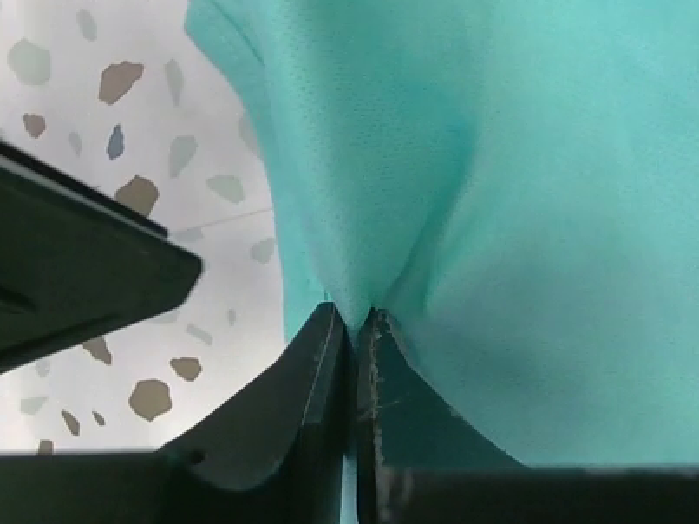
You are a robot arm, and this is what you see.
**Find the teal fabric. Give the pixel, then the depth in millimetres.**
(607,99), 155mm

